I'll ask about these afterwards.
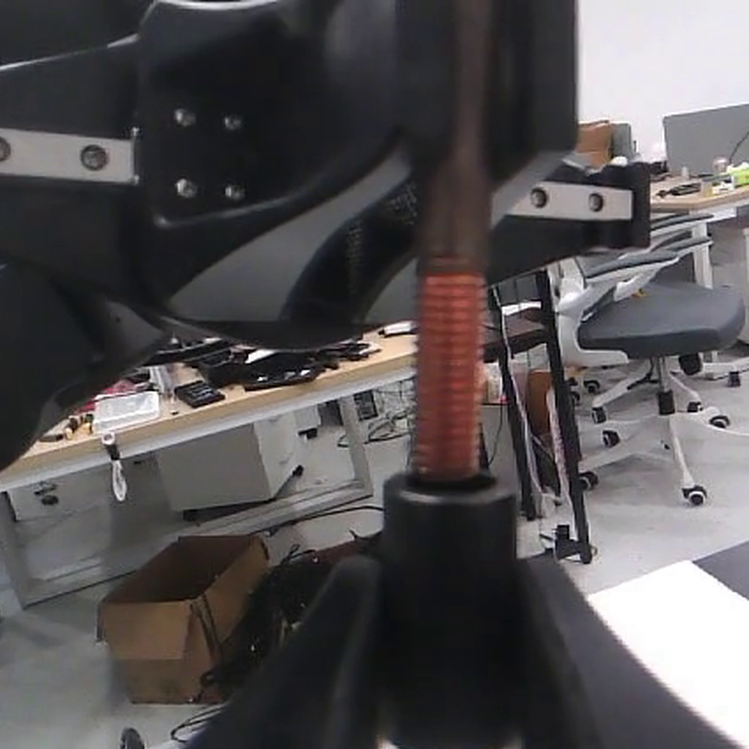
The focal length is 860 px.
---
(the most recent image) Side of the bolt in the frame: left.
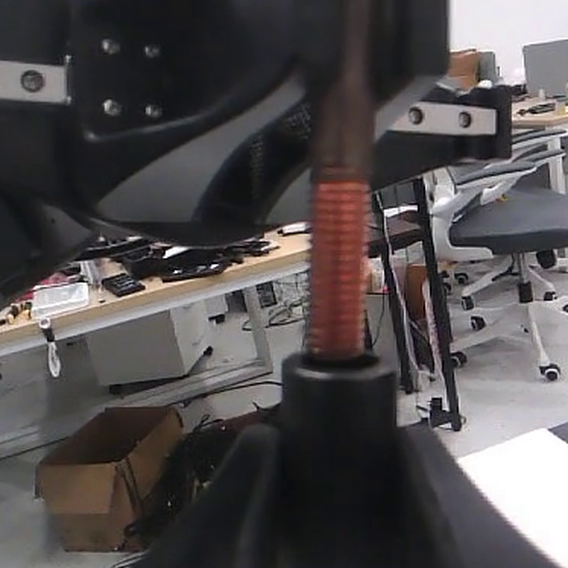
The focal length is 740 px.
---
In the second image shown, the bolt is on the left.
